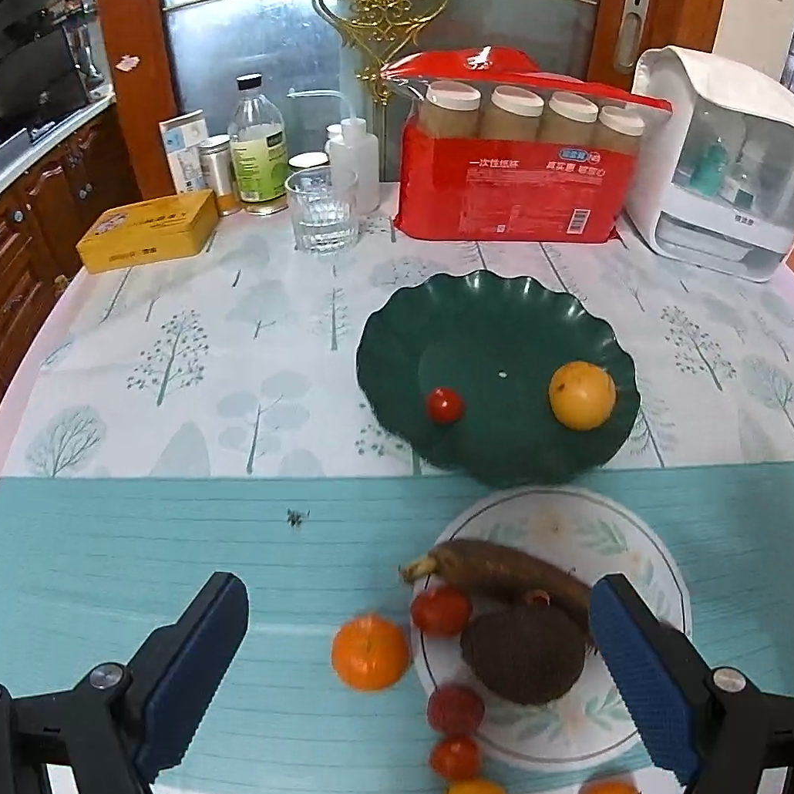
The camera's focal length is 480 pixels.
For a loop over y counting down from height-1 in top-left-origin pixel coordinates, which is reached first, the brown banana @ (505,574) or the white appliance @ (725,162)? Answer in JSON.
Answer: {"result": "the brown banana"}
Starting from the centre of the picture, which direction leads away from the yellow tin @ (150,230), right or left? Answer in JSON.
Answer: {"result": "right"}
